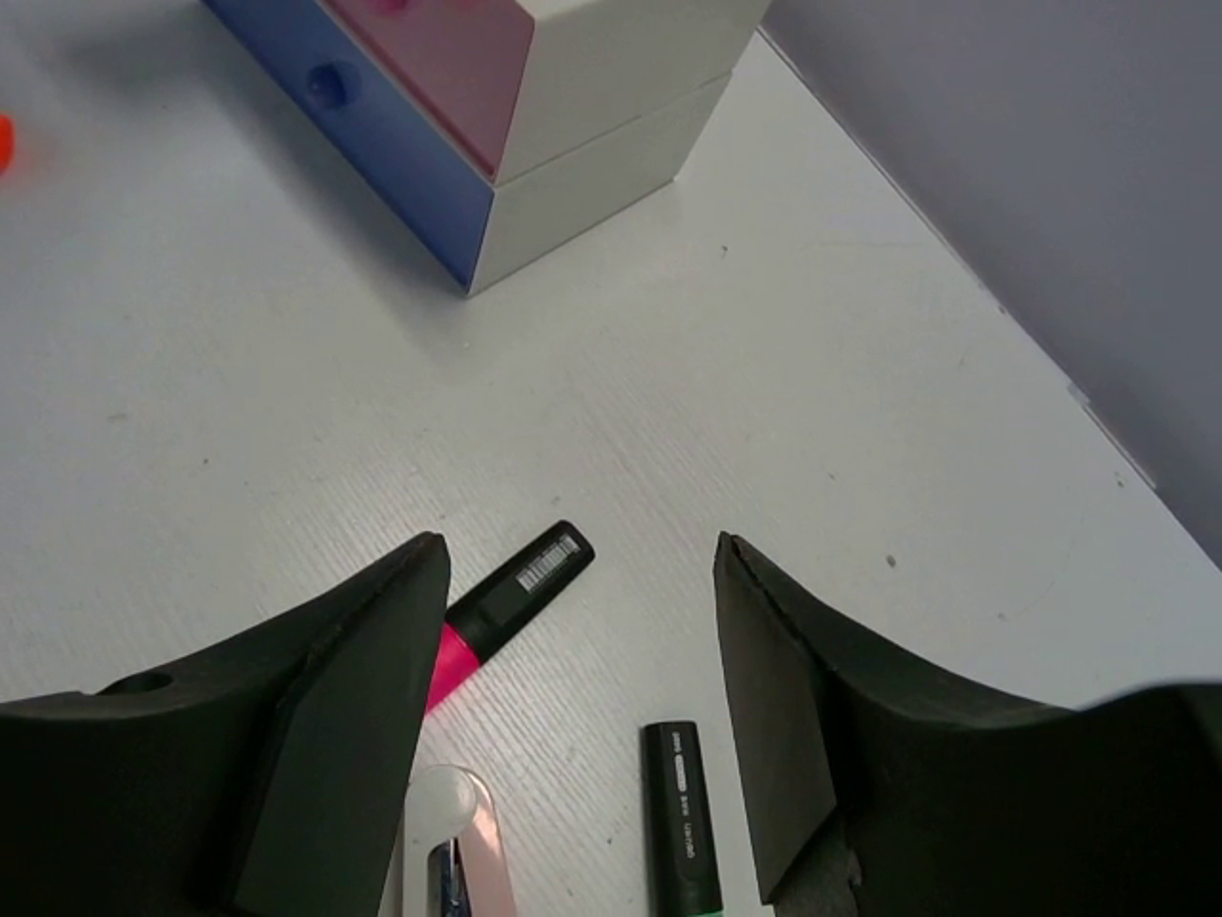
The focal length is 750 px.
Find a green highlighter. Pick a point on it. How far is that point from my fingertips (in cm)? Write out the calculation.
Where the fingertips would meet: at (579, 553), depth ≈ 14.9 cm
Green highlighter: at (678, 793), depth ≈ 30.7 cm
Forward = object depth - fingertip depth = 30.7 - 14.9 = 15.8 cm
Right of the fingertips ≈ 3.4 cm
Down from the fingertips ≈ 11.7 cm
Distance = √(forward² + right² + down²) = √(15.8² + 3.4² + 11.7²) = 20.0 cm
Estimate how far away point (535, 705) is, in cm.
31.6
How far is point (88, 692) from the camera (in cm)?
26.8
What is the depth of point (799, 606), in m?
0.11
